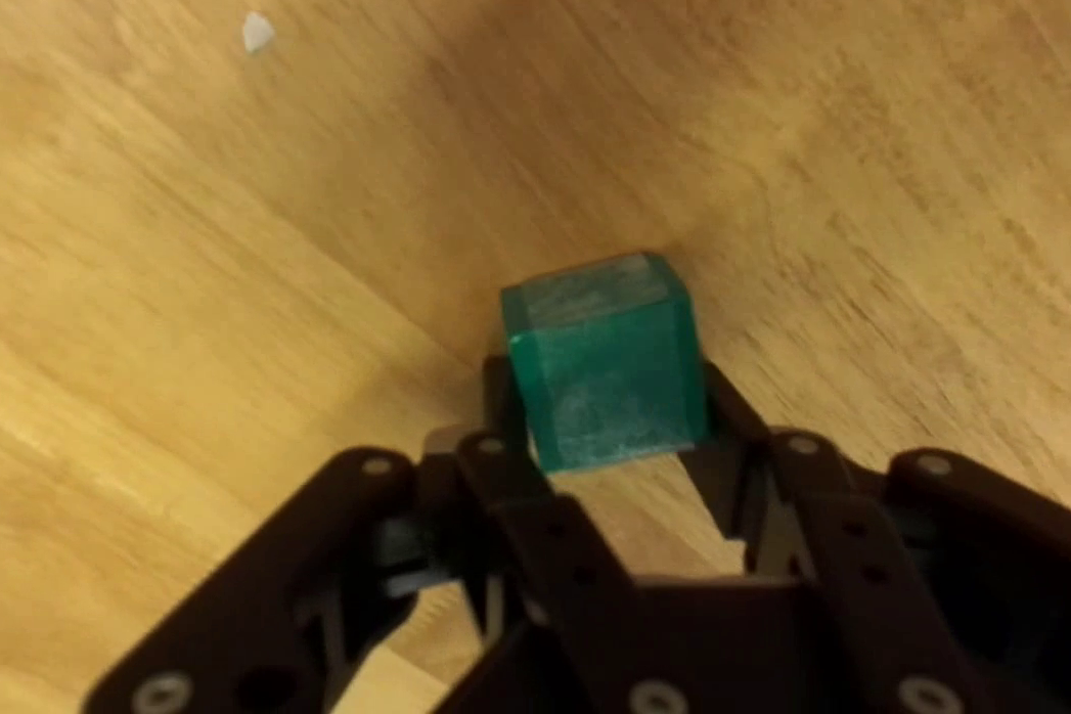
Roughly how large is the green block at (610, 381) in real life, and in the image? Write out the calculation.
Physical span ≈ 4.1 cm
Edge pixels: (587, 265), (626, 461)
Apparent span = √((626 - 587)² + (461 - 265)²) = 200 px
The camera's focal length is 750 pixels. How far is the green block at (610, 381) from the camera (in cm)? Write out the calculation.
Depth = focal length · physical span / apparent span = 750 · 4.1 / 200 = 15.4 cm
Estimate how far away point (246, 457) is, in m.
0.181
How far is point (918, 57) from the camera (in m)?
0.143
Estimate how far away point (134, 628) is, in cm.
20.5
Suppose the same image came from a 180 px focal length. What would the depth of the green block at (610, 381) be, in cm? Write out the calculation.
Depth = focal length · physical span / apparent span = 180 · 4.1 / 200 = 3.7 cm
